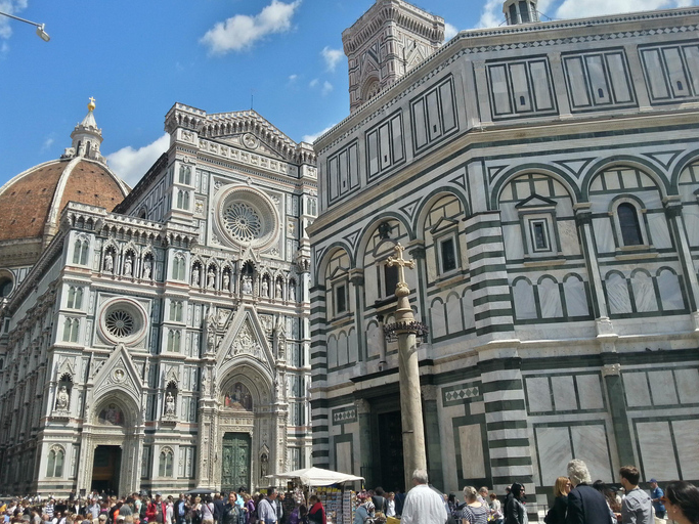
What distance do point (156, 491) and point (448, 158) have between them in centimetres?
2731

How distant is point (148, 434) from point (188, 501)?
1308 centimetres

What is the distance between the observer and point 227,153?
1803 inches

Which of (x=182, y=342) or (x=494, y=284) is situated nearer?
(x=494, y=284)

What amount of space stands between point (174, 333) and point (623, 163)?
29989mm

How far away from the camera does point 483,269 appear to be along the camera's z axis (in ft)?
52.0

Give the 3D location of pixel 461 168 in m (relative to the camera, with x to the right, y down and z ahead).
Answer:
(3.06, -2.57, 17.18)

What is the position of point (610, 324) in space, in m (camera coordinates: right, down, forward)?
(6.26, 1.51, 15.03)

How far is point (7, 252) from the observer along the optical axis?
2955 inches

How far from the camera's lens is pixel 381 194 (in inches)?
782

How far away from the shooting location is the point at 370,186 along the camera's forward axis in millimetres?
20385

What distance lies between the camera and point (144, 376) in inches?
1468

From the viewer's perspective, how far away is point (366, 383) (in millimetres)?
18477

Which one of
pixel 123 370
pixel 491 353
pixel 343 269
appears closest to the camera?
pixel 491 353

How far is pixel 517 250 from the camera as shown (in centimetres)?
1609

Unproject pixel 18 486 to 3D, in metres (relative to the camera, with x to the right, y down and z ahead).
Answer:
(-20.66, 14.04, 38.72)

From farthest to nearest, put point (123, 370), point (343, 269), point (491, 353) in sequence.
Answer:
point (123, 370) > point (343, 269) > point (491, 353)

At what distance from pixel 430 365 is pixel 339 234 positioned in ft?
20.8

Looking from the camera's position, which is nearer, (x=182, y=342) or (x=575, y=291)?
(x=575, y=291)

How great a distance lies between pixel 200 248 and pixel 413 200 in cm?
2658

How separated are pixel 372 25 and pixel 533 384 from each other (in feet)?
140

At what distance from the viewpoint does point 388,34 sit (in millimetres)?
49323

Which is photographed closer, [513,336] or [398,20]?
[513,336]
